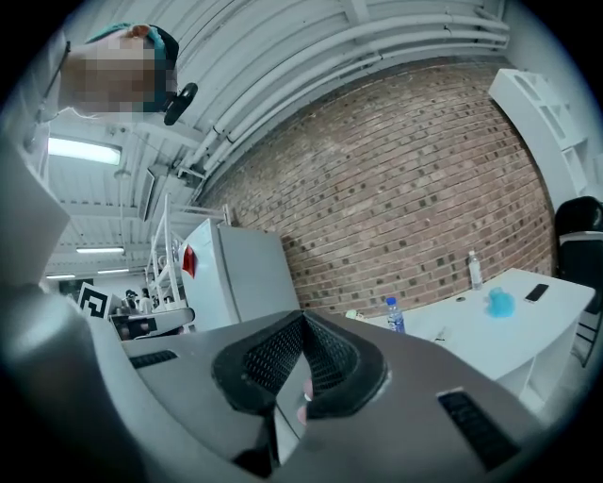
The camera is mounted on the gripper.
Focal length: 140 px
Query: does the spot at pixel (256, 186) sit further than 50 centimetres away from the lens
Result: Yes
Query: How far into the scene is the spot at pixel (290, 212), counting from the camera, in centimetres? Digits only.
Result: 108
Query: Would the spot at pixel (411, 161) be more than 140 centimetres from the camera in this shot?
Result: No
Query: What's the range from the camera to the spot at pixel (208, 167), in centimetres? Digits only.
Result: 129
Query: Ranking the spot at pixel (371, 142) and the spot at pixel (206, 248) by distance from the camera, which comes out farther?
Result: spot at pixel (371, 142)
